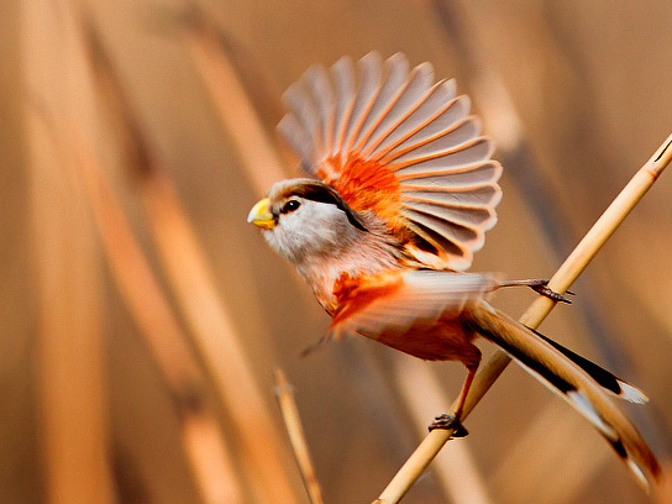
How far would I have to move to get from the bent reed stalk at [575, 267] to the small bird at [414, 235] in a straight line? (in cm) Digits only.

6.0

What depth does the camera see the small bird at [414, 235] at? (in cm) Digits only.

49.8

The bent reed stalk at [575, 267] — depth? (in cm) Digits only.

48.7

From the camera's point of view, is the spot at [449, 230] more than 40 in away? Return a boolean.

false

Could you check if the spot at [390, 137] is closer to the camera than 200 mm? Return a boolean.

false

